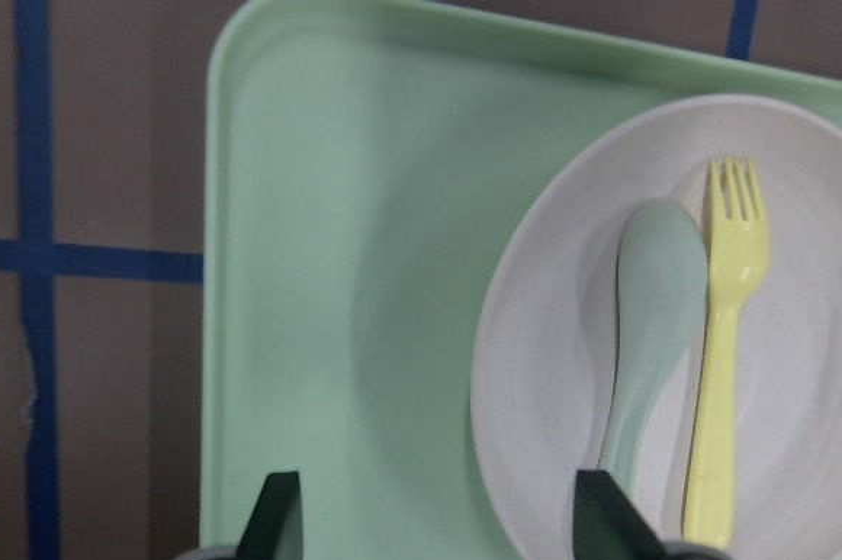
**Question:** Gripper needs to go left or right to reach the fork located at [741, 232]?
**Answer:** right

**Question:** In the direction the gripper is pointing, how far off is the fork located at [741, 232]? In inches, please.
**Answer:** 3.7

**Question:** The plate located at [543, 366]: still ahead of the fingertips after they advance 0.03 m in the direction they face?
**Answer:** Yes.

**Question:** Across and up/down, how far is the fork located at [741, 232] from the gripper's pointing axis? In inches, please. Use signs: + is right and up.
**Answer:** (4.3, 2.4)

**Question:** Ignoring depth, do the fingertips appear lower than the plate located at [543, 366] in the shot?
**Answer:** Yes.

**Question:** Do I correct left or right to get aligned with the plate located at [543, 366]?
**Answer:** right

